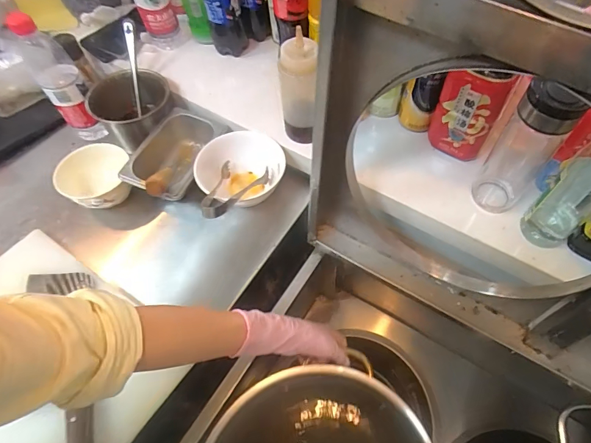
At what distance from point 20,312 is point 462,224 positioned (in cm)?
53.9

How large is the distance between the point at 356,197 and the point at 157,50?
22.12 inches

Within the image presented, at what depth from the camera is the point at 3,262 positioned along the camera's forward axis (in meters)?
0.64

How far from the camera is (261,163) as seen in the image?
68.2cm

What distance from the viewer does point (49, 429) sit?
504 millimetres

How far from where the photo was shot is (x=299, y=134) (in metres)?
0.64

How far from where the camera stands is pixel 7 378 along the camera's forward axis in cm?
28.3

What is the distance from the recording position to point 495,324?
537 mm

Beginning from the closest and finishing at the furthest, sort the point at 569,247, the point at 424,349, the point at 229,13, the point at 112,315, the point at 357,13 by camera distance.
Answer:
1. the point at 357,13
2. the point at 112,315
3. the point at 569,247
4. the point at 229,13
5. the point at 424,349

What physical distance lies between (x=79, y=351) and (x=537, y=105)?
0.53 meters

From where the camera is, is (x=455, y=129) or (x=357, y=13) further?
(x=455, y=129)

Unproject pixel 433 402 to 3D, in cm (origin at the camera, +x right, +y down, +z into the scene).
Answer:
(29.0, 37.6, 77.1)

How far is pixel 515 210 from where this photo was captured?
1.813 ft

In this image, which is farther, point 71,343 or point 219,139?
point 219,139

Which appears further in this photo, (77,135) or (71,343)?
(77,135)

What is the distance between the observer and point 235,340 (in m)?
0.47

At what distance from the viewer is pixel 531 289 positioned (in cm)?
45.6

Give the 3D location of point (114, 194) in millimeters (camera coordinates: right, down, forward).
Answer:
(-288, -43, 646)

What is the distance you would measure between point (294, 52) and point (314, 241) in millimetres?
281

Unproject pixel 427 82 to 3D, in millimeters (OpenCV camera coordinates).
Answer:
(206, -216, 570)

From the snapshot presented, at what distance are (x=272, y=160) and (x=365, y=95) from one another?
0.910 ft

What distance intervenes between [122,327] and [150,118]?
1.405 feet

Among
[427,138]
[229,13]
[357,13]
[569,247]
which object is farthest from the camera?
[229,13]
